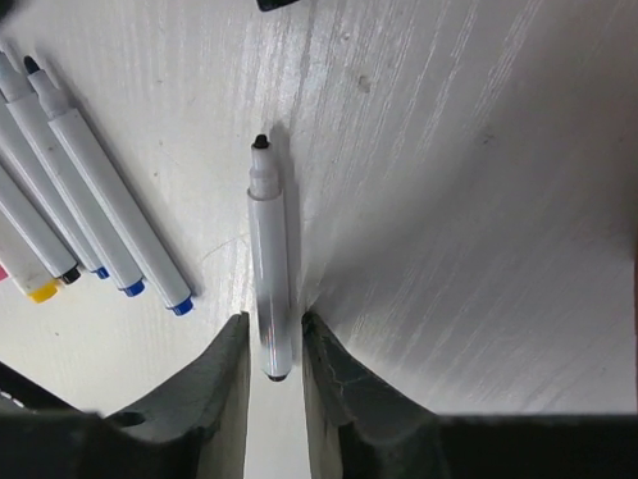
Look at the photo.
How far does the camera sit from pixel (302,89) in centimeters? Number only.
10.7
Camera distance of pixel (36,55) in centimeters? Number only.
13.2
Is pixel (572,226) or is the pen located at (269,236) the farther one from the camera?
pen located at (269,236)
